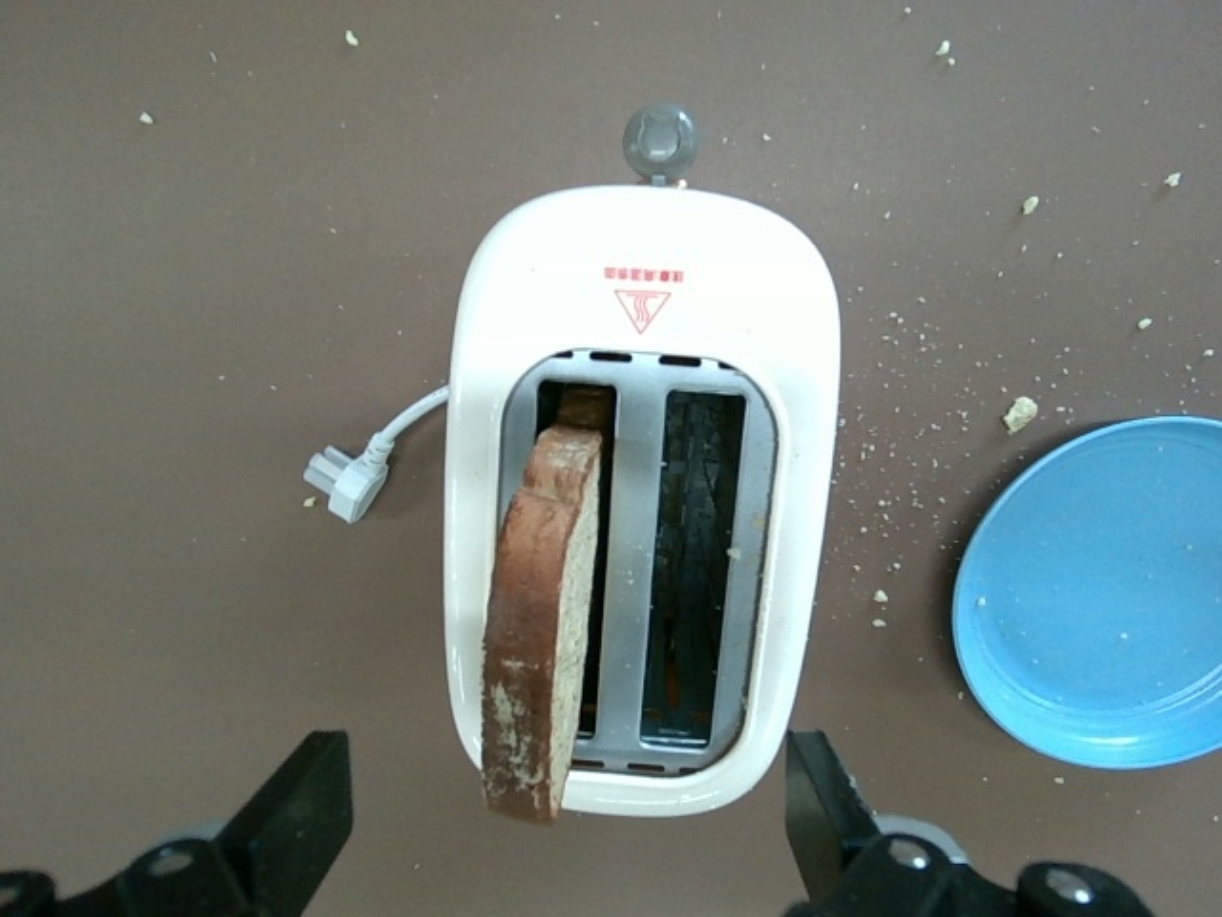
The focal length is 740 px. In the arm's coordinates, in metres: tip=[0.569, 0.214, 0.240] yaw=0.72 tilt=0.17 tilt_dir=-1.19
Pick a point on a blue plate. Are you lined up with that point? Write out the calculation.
Blue plate: pixel (1089, 591)
Where the gripper would land: (602, 580)
Gap right in the picture ≈ 0.258 m
Gap up in the picture ≈ -0.073 m
Picture right, in the arm's axes = (cos(yaw), sin(yaw)) = (cos(0.72), sin(0.72)) = (0.752, 0.659)
Picture up, in the arm's axes = (-sin(yaw), cos(yaw)) = (-0.659, 0.752)
Move = gap right × picture right + gap up × picture up = 0.258 × (0.752, 0.659) + (-0.073) × (-0.659, 0.752) = (0.242, 0.115) m
New position = tip + move = (0.569, 0.214) + (0.242, 0.115) = (0.811, 0.329) m
Distance to move = √(0.242² + 0.115²) = 0.268 m
Lined up (within 0.02 m)? 0.268 ≥ 0.02, so no
